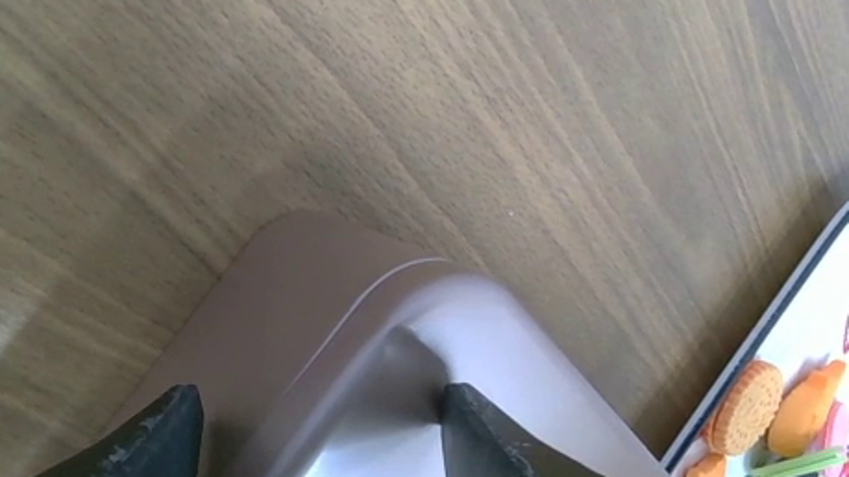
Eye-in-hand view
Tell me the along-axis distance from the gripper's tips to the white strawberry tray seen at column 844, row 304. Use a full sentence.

Along the tool axis, the white strawberry tray seen at column 844, row 304 sits beyond the tool tip by 16.4 centimeters.

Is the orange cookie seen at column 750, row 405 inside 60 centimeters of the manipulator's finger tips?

Yep

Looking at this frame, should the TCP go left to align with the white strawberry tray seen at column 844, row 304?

Nope

